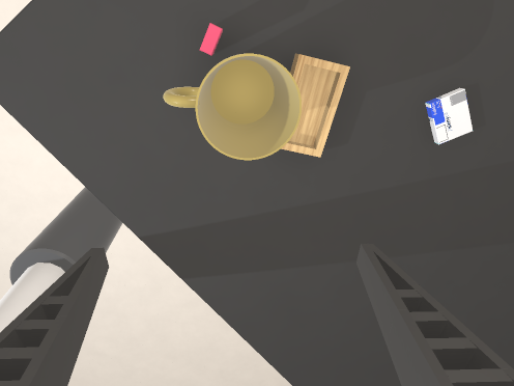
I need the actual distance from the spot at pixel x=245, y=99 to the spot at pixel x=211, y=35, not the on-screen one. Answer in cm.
9

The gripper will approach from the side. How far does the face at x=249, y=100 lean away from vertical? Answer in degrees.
90

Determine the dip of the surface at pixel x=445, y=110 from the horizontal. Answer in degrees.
0

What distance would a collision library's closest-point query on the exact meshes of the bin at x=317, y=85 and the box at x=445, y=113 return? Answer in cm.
10

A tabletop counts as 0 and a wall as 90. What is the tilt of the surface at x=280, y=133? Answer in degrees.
87

